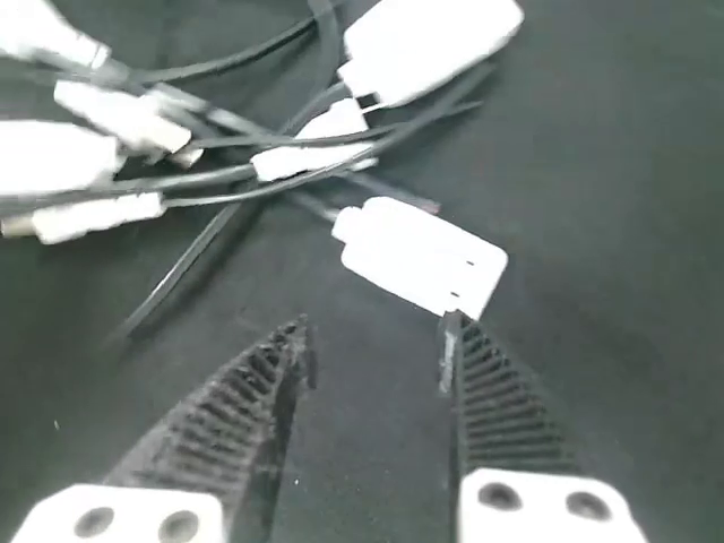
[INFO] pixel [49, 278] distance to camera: 193 millimetres
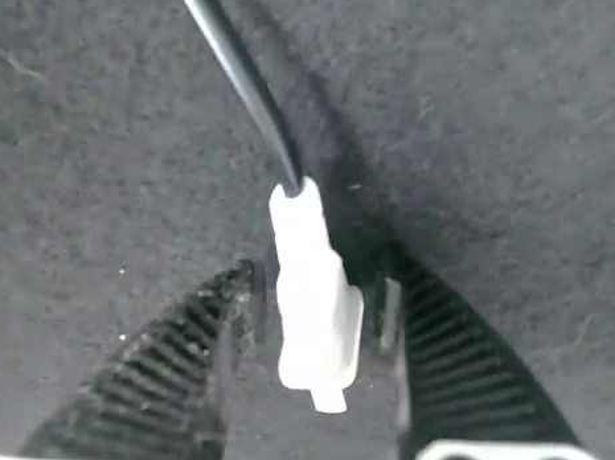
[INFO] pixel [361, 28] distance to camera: 91 millimetres
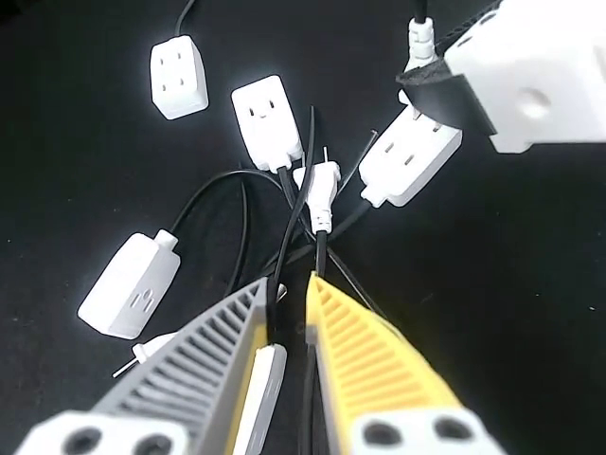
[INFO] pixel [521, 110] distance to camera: 124 millimetres
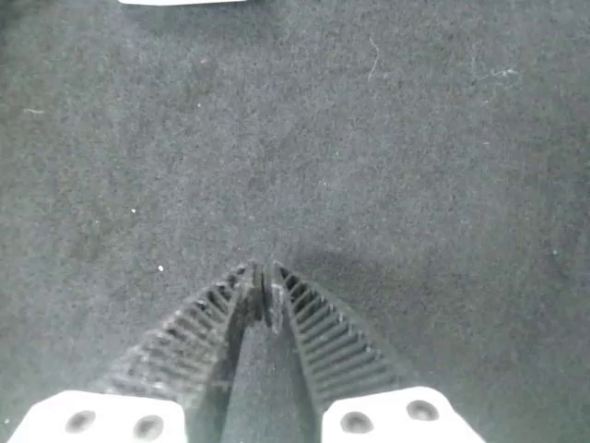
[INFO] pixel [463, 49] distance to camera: 136 millimetres
